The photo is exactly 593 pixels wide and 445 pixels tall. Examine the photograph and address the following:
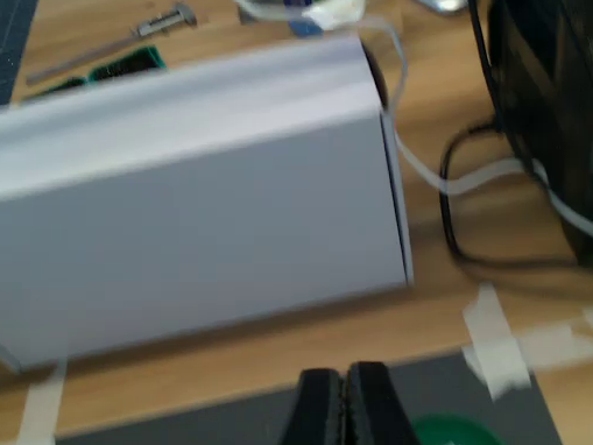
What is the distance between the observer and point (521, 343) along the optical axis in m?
0.541

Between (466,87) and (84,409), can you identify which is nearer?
(84,409)

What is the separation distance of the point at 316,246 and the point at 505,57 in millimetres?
270

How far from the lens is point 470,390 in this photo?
0.519 meters

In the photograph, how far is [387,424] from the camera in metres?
0.144

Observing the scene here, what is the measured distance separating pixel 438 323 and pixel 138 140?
0.909 feet

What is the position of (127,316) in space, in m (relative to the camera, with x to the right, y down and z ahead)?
(-0.141, 0.079, 0.597)

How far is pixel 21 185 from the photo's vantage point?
492 millimetres

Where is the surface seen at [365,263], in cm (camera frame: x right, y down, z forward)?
(5.7, 3.4, 58.4)

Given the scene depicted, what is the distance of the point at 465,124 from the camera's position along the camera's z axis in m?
0.740

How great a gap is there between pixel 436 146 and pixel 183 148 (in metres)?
0.330

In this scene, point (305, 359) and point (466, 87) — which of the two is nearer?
point (305, 359)

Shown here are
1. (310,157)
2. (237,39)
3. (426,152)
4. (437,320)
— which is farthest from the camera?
(237,39)

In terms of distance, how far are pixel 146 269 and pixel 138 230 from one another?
1.79 inches

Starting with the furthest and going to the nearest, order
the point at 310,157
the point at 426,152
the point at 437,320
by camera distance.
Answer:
the point at 426,152 > the point at 437,320 > the point at 310,157

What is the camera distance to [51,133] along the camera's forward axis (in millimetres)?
532

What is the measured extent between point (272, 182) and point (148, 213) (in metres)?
0.092

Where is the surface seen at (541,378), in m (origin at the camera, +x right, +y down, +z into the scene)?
(0.178, 0.113, 0.516)

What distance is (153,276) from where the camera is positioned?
56.4 centimetres

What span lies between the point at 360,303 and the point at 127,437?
8.57 inches

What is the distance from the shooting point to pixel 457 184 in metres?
0.680

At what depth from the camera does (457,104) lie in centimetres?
76.6
